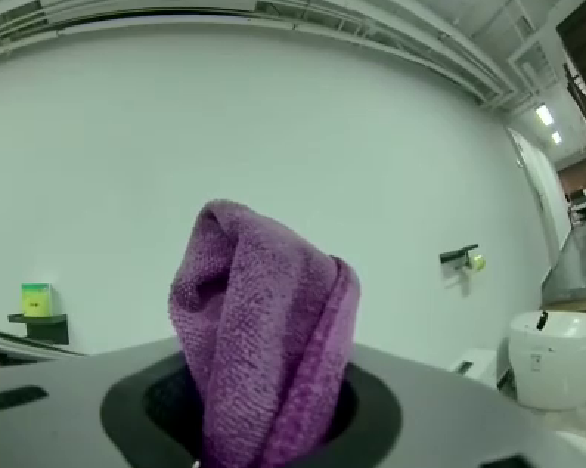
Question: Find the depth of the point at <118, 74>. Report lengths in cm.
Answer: 67.5 centimeters

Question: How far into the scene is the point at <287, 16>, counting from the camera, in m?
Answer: 1.136 meters

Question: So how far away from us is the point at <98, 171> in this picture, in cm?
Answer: 57.8 centimeters

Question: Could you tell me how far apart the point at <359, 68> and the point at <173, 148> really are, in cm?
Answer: 134.6 centimeters

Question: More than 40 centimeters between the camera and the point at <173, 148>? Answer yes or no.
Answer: yes

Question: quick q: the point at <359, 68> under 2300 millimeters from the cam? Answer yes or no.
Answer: yes

